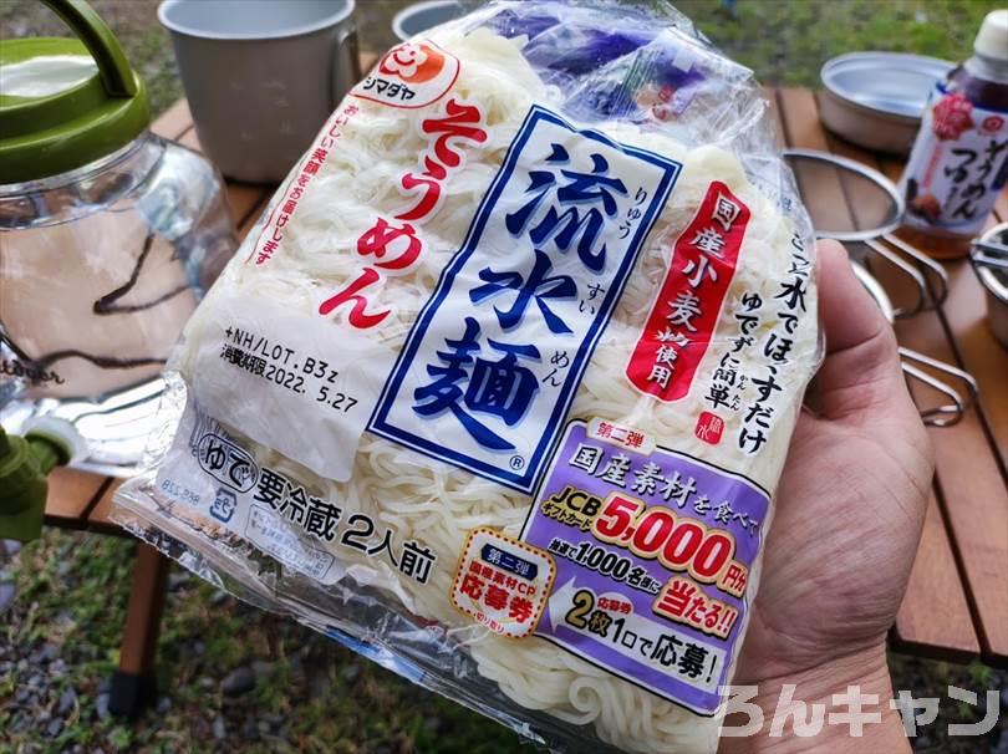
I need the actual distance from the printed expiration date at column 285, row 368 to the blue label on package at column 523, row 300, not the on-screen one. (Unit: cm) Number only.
6.8
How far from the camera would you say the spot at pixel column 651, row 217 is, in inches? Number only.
12.7
